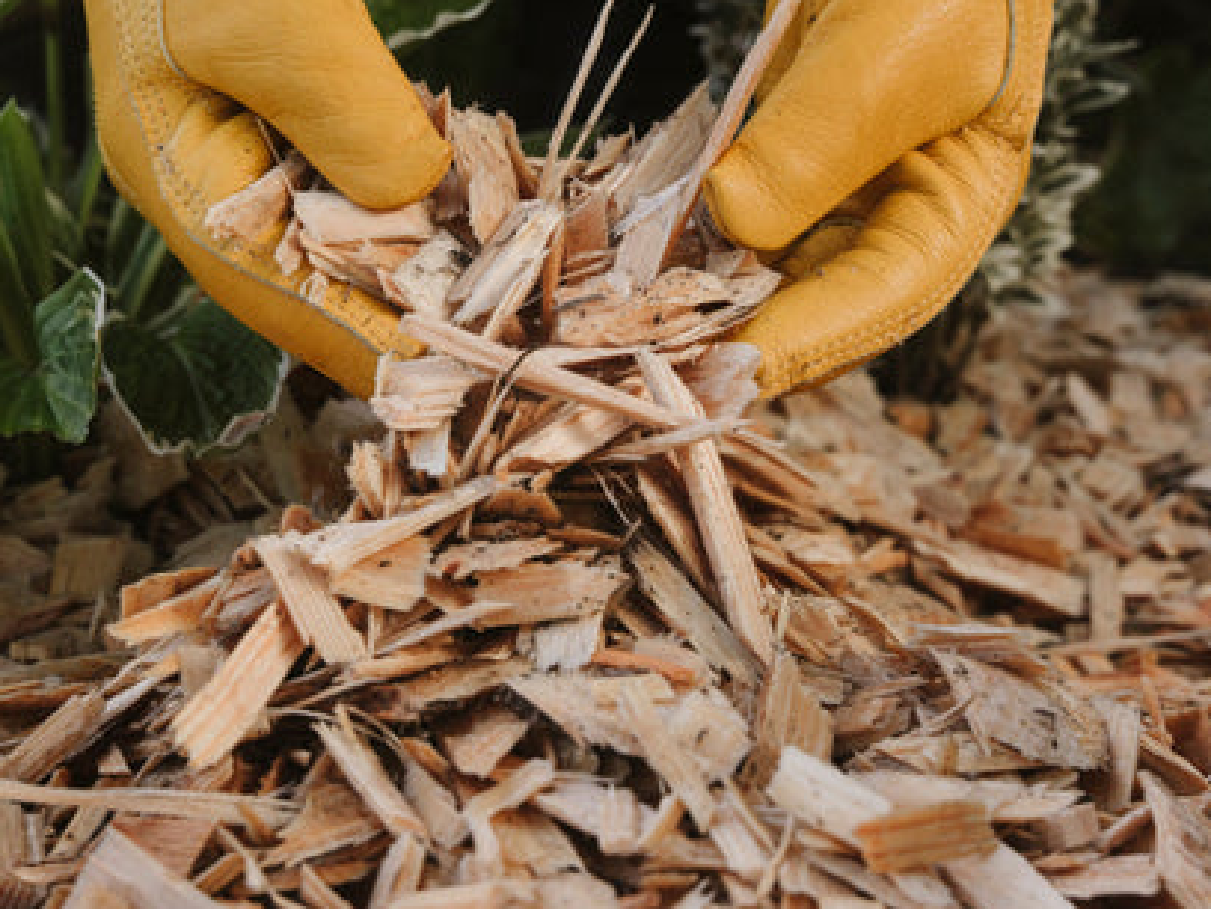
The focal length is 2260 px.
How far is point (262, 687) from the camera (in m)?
0.653
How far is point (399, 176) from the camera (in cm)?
72.9
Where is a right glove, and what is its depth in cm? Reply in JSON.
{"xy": [230, 7], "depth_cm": 73.5}
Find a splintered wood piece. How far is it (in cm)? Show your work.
Location: (716, 515)
Edges: (654, 352), (767, 657)
Size in the image = sqrt((767 - 654)**2 + (657 - 352)**2) = 325 px
Real size ~ 10.1 cm
Depth = focal length * real size / size in the image = 2260 * 10.1 / 325 = 70.2 cm
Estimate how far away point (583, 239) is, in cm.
73.4
